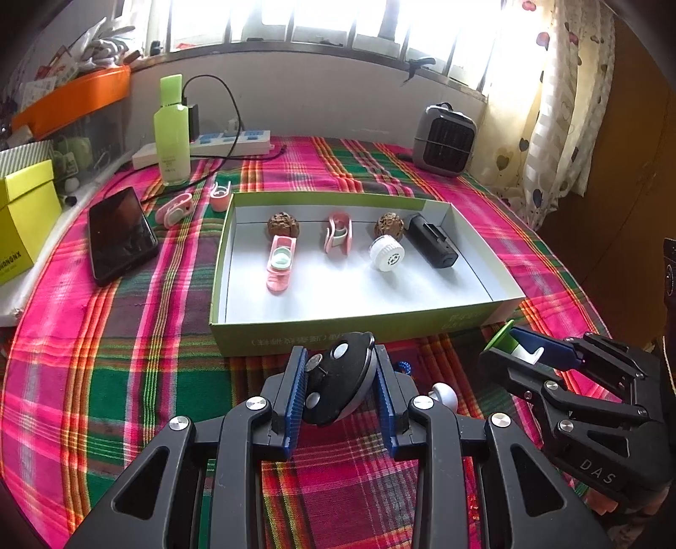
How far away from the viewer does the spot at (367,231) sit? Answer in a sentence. From the lens, the spot at (367,231) is about 10.3 inches away.
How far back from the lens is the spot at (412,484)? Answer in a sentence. The z-distance from the camera to the spot at (412,484) is 4.5 inches.
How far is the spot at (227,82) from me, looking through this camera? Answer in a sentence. The spot at (227,82) has a depth from the camera of 15.7 inches.
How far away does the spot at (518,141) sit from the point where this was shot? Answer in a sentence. The spot at (518,141) appears at a camera distance of 21.0 inches.
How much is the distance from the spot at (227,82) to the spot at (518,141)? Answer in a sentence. The distance separating the spot at (227,82) and the spot at (518,141) is roughly 30.6 inches.
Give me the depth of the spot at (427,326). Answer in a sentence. In this image, the depth of the spot at (427,326) is roughly 6.7 inches.
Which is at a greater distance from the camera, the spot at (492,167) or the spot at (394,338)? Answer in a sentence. Between the spot at (492,167) and the spot at (394,338), the one lying at greater depth is the spot at (492,167).
